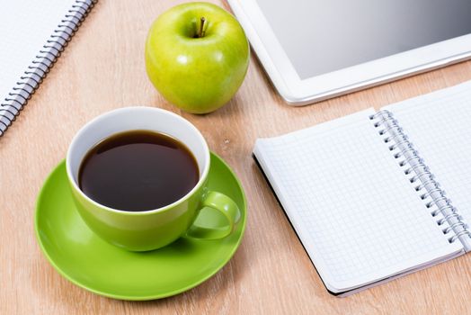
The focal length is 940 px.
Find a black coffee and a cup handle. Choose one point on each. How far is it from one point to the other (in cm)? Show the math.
Black coffee: pixel (137, 171), depth ≈ 63.6 cm
Cup handle: pixel (221, 208), depth ≈ 61.5 cm
Difference in the image plane ≈ 6.1 cm
Depth difference = 63.6 − 61.5 = 2.1 cm
Total distance = √(difference in the image plane² + depth difference²) = √(6.1² + 2.1²) = 6.5 cm
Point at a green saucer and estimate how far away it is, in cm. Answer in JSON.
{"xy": [128, 265], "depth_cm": 63.5}
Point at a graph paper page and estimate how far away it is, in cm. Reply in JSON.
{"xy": [351, 202], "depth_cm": 68.4}
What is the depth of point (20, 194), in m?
0.671
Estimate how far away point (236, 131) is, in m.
0.730
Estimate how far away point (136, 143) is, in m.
0.649
